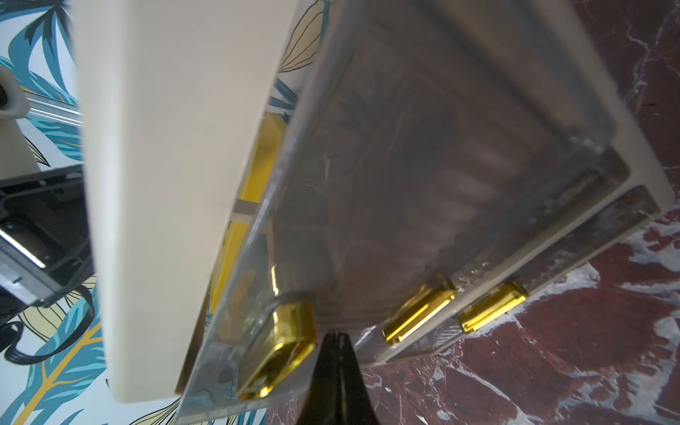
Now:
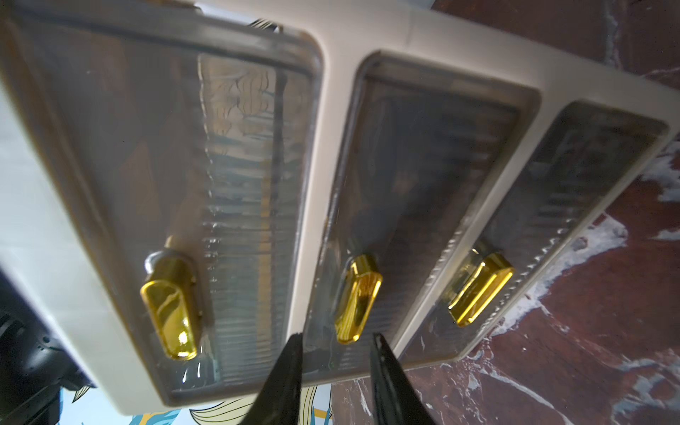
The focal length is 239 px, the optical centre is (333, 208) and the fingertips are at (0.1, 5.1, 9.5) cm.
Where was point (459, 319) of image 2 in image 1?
[466, 328]
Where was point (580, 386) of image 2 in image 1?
[535, 386]
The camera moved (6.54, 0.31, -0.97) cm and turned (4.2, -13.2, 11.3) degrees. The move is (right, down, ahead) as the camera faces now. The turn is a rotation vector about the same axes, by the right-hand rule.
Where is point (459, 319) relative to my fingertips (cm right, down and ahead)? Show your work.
Match in image 1: (466, 328)
Lens distortion: small
Corrected for the turn = (466, 328) rotated by (-4.2, 13.2, -11.3) degrees = (589, 336)
Shift in x = 589 - 459 = 130 px
Pixels from centre = 589 - 333 = 256 px
Depth = (focal length · move right - pixels from centre · move ahead) / shift = (239 · 6.54 - 256 · (-0.97)) / 130 = (1563.06 - (-248.32)) / 130 = 1811.38 / 130 = 13.9 cm
Right of the camera ≈ 7.3 cm
Down from the camera ≈ 6.0 cm
Offset = (right, down, depth) - fingertips = (7.3, 6.0, 13.9) - (0.1, 5.1, 9.5) = (7.2, 0.9, 4.4) cm
Would the fingertips close on that exact spot? no
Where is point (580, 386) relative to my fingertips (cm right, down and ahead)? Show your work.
Match in image 1: (535, 386)
Lens distortion: small
Corrected for the turn = (535, 386) rotated by (-4.2, 13.2, -11.3) degrees = (727, 411)
Shift in x = 727 - 580 = 147 px
Pixels from centre = 727 - 333 = 394 px
Depth = (focal length · move right - pixels from centre · move ahead) / shift = (239 · 6.54 - 394 · (-0.97)) / 147 = (1563.06 - (-382.18)) / 147 = 1945.24 / 147 = 13.2 cm
Right of the camera ≈ 13.7 cm
Down from the camera ≈ 9.2 cm
Offset = (right, down, depth) - fingertips = (13.7, 9.2, 13.2) - (0.1, 5.1, 9.5) = (13.6, 4.1, 3.7) cm
Would the fingertips close on that exact spot? no
